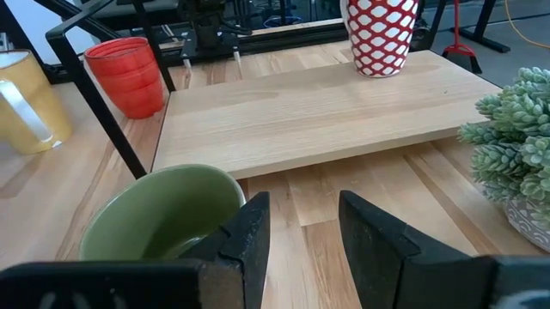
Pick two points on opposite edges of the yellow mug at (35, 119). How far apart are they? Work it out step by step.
True span ≈ 12.4 cm
Edge pixels: (35, 60), (35, 152)
Apparent span = 152 − 60 = 92 px
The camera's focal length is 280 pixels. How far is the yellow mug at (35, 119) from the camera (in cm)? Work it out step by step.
Distance from the camera = focal length × true span ÷ apparent span = 280 × 12.4 ÷ 92 = 37.7 cm
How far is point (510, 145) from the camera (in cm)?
19.0
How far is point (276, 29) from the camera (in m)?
0.76
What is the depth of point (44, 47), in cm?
58.3
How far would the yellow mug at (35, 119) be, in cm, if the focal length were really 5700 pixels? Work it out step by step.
Distance from the camera = focal length × true span ÷ apparent span = 5700 × 12.4 ÷ 92 = 768.3 cm
